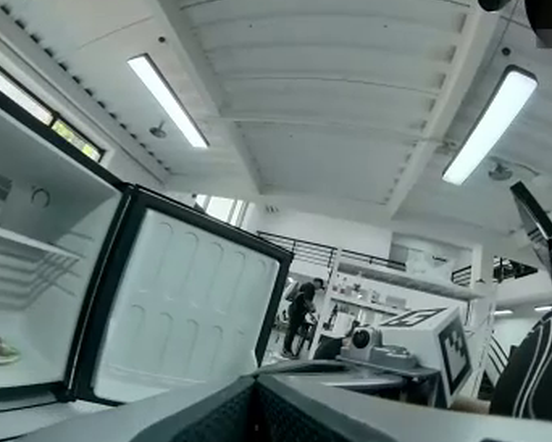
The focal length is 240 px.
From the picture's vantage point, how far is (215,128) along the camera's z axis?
2.844 m

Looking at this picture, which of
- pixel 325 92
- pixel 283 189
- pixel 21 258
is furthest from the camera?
pixel 283 189

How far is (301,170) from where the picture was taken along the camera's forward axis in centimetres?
330.9

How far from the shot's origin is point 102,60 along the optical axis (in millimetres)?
2028

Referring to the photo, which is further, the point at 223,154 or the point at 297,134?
the point at 223,154

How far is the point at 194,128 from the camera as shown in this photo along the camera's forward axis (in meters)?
2.337

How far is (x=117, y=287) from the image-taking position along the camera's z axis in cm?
39.5

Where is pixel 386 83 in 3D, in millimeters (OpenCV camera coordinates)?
(871, -1093, 1770)

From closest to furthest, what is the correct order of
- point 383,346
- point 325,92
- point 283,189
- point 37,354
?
point 383,346
point 37,354
point 325,92
point 283,189

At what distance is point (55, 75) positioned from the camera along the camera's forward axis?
2071 mm

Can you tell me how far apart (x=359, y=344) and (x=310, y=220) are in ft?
11.944

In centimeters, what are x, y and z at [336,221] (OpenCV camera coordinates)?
(93.1, 0.3, 374.4)

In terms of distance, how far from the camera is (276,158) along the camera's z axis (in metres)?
3.196

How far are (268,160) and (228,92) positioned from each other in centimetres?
113.7

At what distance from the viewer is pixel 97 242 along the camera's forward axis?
0.419 meters

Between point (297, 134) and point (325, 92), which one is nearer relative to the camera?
point (325, 92)

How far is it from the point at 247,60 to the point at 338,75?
0.746 metres

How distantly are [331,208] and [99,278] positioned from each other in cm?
345.7

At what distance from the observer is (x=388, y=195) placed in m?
3.230

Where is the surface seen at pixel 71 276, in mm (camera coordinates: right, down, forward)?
(-425, 105, 398)

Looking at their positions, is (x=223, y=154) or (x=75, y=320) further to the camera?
(x=223, y=154)

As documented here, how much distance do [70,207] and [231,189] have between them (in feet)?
11.482

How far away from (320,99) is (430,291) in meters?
2.730
